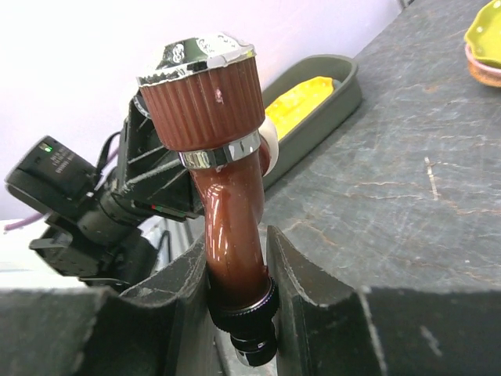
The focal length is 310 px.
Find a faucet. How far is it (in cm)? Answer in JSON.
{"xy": [202, 97], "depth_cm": 8.8}
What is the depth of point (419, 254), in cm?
28.8
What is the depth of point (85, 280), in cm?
35.9
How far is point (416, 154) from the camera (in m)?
0.369
